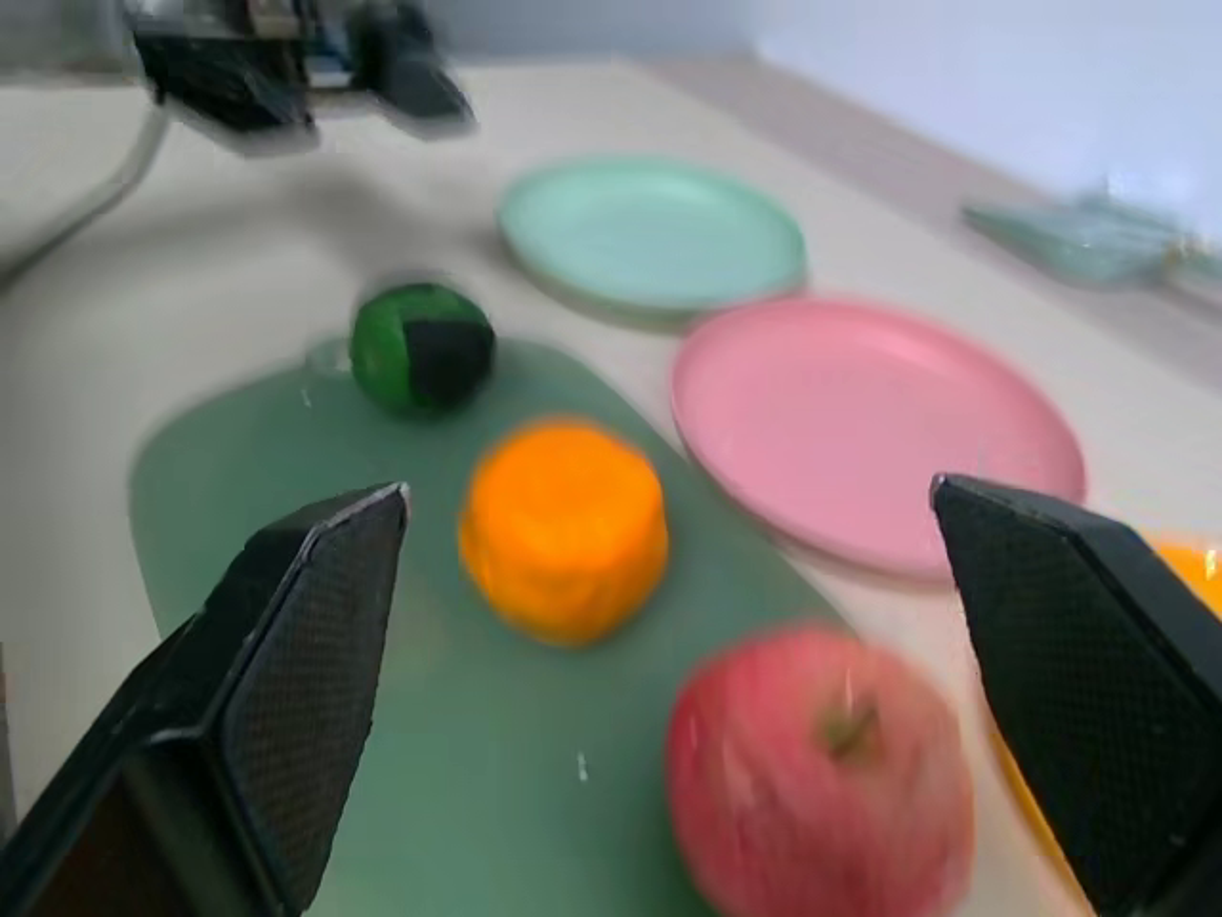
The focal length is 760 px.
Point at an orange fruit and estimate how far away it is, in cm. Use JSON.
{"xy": [562, 533], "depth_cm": 22.8}
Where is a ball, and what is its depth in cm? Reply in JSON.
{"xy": [422, 344], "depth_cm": 30.5}
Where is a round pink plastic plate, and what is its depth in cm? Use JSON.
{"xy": [825, 409], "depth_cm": 37.7}
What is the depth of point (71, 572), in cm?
26.5
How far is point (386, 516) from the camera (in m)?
0.092
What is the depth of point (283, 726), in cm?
6.5
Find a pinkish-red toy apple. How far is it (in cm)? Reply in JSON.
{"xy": [821, 782], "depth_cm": 16.2}
